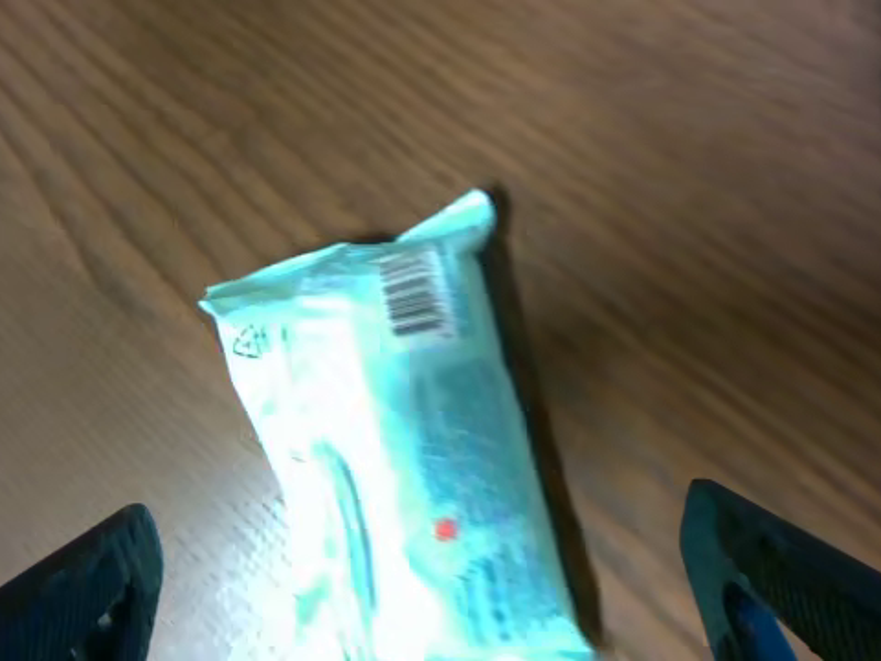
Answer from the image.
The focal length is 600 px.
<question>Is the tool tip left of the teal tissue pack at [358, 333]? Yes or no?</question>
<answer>No</answer>
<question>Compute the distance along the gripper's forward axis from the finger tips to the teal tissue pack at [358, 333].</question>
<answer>About 5.7 cm along the axis.</answer>
